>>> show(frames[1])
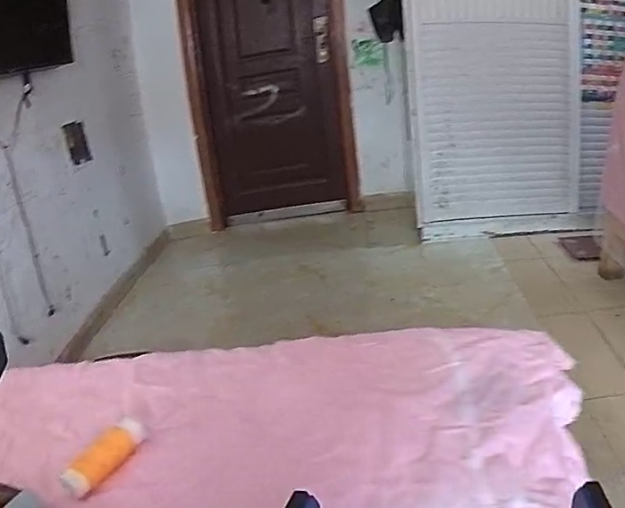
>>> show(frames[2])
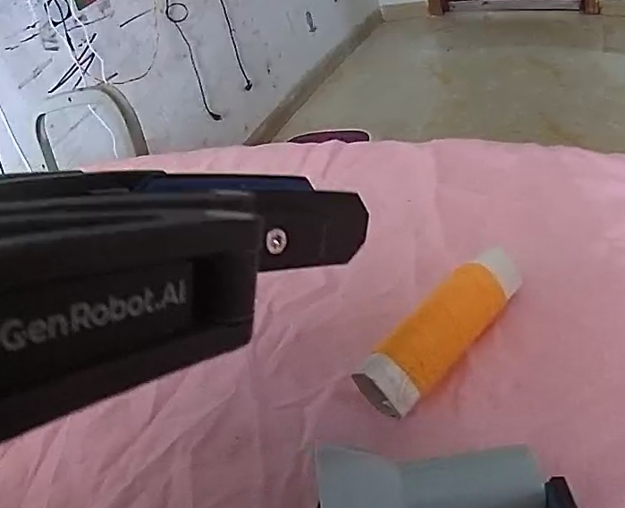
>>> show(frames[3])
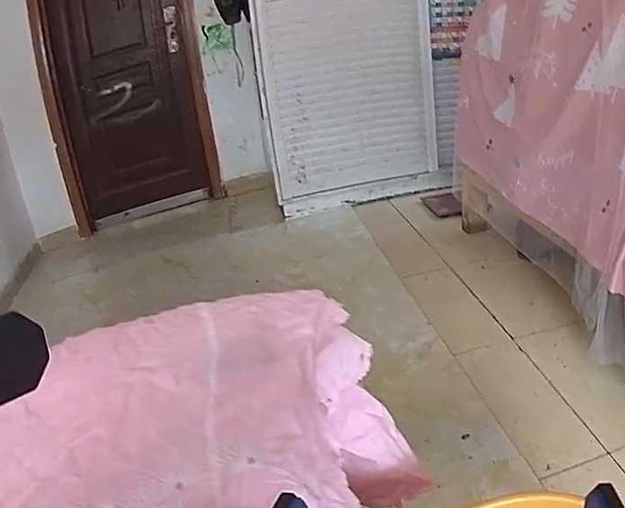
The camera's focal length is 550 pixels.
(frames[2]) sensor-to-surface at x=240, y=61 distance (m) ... 1.87
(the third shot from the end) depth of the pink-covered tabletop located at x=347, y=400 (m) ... 0.29
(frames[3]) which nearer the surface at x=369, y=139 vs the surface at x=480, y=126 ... surface at x=480, y=126
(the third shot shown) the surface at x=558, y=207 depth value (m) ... 1.48
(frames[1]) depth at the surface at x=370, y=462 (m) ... 0.24
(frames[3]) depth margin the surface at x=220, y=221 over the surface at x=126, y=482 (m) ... 2.54
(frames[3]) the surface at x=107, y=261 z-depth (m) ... 2.60
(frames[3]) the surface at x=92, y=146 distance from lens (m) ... 2.92
